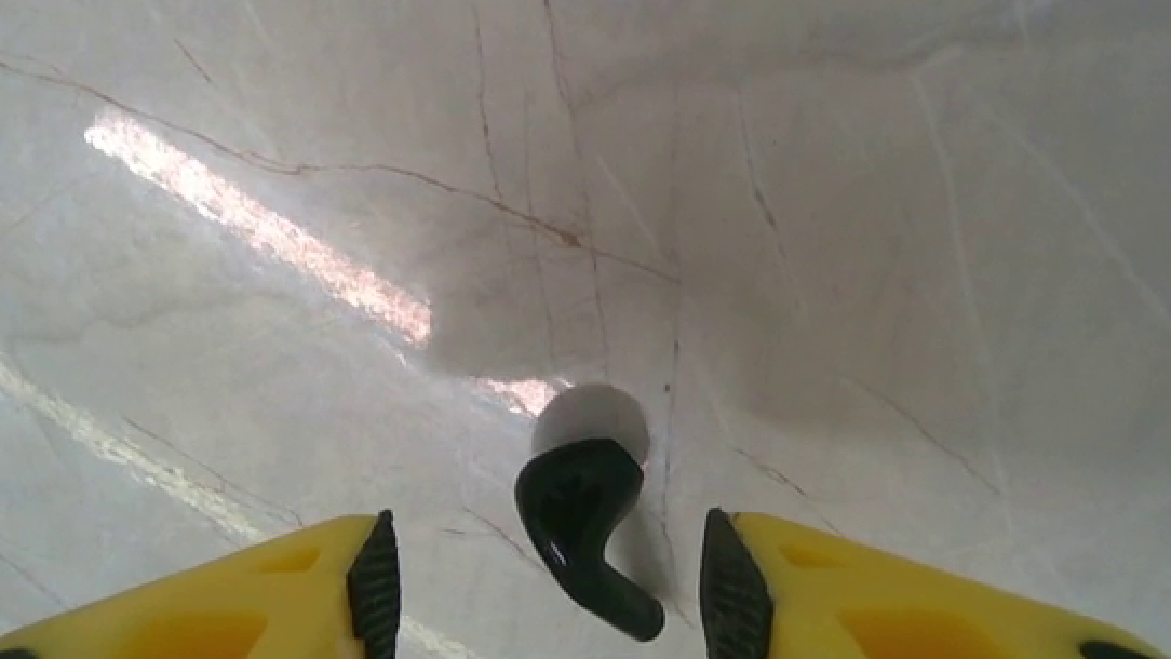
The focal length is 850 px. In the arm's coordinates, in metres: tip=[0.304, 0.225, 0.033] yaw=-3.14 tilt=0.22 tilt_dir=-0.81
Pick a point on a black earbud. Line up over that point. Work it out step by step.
Black earbud: pixel (582, 513)
Going straight down, the gripper lands at: (565, 479)
Error right in the image ≈ 0.002 m
Error up in the image ≈ -0.005 m
Image right, in the arm's axes = (cos(yaw), sin(yaw)) = (cos(-3.14), sin(-3.14)) = (-1.000, -0.002)
Image up, in the arm's axes = (-sin(yaw), cos(yaw)) = (0.002, -1.000)
Move = error right · image right + error up · image up = 0.002 · (-1.000, -0.002) + (-0.005) · (0.002, -1.000) = (-0.002, 0.005) m
Goal = tip + move = (0.304, 0.225) + (-0.002, 0.005) = (0.302, 0.230) m
Distance to move = √((-0.002)² + 0.005²) = 0.005 m
Lined up already (within 0.02 m)? 0.005 < 0.02, so yes
